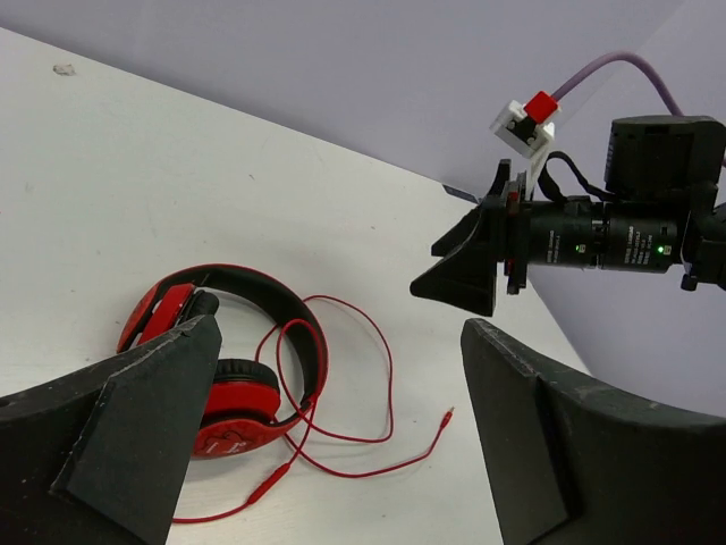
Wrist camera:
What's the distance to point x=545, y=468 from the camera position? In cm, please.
Along the camera's viewing axis, point x=545, y=468 is 8.4cm out.

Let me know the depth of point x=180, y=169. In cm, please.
From where the picture was taken, point x=180, y=169 is about 56.7cm away.

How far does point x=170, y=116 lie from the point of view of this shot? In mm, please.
The estimated depth of point x=170, y=116 from the camera is 625mm.

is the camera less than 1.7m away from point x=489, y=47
yes

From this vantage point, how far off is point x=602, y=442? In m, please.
Point x=602, y=442 is at a depth of 0.064m.

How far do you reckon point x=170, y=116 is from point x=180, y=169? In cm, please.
The actual distance between point x=170, y=116 and point x=180, y=169 is close to 11.3cm.

